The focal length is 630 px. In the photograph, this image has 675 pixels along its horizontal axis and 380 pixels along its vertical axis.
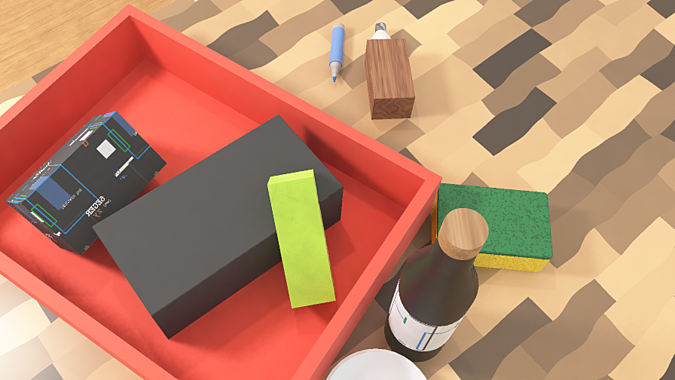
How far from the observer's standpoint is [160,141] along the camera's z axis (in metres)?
0.702

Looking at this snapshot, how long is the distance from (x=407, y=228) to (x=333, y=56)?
0.271 m

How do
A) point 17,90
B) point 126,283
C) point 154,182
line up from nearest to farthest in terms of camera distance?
1. point 126,283
2. point 154,182
3. point 17,90

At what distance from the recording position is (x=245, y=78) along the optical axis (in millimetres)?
658

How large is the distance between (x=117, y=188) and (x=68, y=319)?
0.438 ft

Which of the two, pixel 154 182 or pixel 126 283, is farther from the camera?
pixel 154 182

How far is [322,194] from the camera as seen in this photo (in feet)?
1.947

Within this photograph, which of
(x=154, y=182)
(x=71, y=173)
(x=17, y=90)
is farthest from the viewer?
(x=17, y=90)

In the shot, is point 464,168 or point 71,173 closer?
point 71,173

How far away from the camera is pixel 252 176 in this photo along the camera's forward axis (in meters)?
0.600

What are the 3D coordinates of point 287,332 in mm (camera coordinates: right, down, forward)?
(-48, 136, 602)

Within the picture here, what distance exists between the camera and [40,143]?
26.61 inches

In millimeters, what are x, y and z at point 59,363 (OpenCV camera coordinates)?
(-258, 161, 584)

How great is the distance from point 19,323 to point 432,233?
41.4cm

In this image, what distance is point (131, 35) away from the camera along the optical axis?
0.716m

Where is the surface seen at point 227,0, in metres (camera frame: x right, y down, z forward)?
(-0.143, -0.245, 0.813)

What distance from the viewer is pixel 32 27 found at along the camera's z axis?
1.710m

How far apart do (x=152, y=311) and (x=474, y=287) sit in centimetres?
26.8

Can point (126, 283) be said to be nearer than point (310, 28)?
Yes

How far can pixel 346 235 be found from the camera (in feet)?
2.145

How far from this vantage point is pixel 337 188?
597 mm

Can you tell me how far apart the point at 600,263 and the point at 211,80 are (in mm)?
462

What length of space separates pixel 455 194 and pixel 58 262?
1.329 feet
